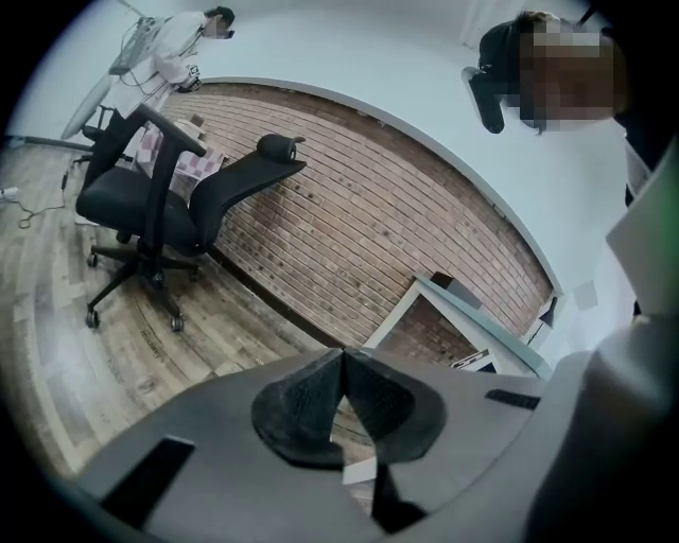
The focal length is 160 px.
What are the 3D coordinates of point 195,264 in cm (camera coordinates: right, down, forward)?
(-87.9, -2.6, 77.8)

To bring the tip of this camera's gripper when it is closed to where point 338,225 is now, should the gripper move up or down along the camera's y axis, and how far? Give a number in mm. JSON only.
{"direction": "up", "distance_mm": 314}

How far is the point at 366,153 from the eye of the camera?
2.770 ft

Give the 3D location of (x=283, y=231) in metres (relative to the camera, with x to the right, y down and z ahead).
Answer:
(-0.366, -0.240, 0.987)

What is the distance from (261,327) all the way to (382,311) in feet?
2.454

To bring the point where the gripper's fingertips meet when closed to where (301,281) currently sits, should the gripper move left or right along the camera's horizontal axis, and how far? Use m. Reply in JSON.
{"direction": "left", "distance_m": 0.259}

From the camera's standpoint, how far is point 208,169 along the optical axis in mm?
849

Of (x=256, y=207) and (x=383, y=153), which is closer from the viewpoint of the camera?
(x=383, y=153)

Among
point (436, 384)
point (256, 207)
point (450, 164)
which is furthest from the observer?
point (256, 207)

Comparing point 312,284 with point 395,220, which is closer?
point 395,220

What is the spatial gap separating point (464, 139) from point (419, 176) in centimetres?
36.0

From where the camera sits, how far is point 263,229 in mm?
1004

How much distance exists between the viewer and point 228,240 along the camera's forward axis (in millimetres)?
1056

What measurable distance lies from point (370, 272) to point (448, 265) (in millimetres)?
488

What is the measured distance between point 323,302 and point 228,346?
23.39 inches

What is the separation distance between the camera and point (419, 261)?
2.958 ft

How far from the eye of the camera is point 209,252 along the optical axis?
1086mm

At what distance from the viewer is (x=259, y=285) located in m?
1.063

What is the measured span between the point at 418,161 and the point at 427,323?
1.026m

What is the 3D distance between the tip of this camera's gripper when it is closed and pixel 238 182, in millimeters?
813

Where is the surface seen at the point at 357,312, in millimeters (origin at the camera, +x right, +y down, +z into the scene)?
(105, 279, 1001)

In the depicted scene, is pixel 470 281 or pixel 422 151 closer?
pixel 422 151

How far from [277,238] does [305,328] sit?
0.640 metres

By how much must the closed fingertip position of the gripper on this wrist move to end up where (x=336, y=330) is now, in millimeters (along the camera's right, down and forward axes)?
(-33, 363, 930)

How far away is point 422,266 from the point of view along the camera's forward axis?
0.903 meters

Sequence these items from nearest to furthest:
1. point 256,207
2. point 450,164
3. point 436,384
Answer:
1. point 436,384
2. point 450,164
3. point 256,207

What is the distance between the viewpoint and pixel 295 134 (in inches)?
34.46
